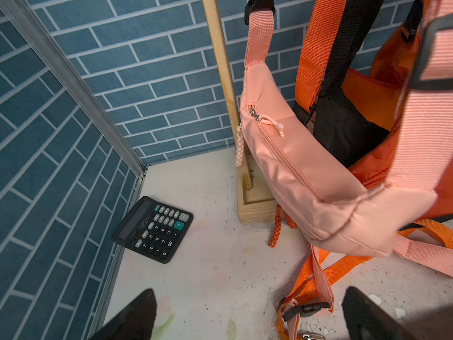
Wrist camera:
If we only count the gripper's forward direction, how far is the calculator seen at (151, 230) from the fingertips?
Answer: Approx. 28.0 cm.
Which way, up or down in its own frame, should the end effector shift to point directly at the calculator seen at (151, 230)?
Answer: Down.
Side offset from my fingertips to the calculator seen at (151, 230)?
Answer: Left 22.5 cm.
